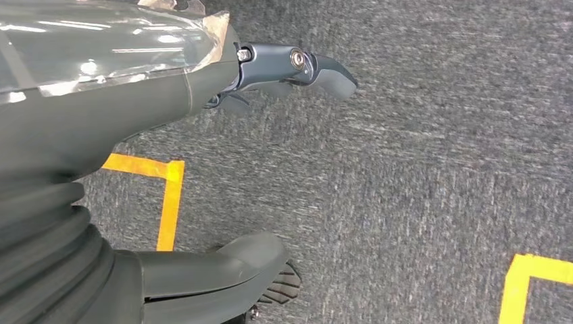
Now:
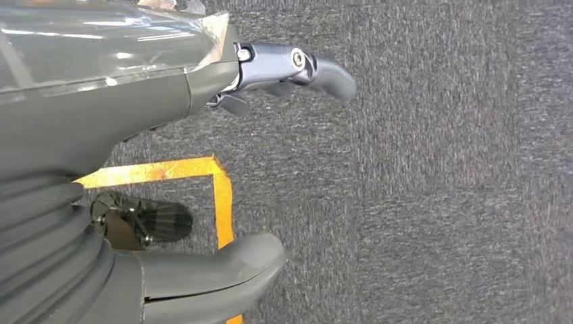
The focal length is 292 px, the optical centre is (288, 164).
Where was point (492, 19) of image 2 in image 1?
out of view
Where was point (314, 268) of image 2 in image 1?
out of view
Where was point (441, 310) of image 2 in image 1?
out of view
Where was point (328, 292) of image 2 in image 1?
out of view
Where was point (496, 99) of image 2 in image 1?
out of view
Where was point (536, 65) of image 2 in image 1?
out of view
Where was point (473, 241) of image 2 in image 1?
out of view
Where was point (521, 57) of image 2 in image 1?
out of view
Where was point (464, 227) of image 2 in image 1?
out of view
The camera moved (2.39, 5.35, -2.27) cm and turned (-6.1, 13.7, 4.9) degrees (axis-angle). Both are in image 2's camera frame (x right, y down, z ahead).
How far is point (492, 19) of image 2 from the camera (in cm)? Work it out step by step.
Match in image 1: out of view, so can't triangulate
Depth ≈ 56.6 cm
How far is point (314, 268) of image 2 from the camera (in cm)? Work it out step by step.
Match in image 1: out of view, so can't triangulate
Depth ≈ 56.2 cm
